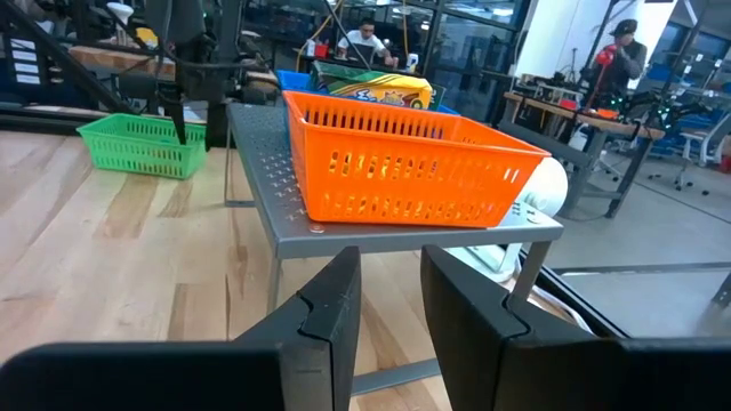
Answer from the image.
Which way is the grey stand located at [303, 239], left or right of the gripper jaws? Looks like left.
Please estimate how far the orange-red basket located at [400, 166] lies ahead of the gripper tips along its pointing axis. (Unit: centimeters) Approximately 10.5 centimeters.
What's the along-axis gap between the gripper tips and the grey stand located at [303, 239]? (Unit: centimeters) It's 8.0 centimeters.
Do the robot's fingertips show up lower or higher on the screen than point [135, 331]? In the image, the robot's fingertips appear higher than point [135, 331].
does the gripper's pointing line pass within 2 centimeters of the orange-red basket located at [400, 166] yes
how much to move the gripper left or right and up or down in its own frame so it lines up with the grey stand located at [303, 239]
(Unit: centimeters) The gripper should go 4.2 centimeters left and 3.0 centimeters down.
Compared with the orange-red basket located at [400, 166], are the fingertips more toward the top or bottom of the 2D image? The fingertips are closer to the bottom edge than the orange-red basket located at [400, 166].
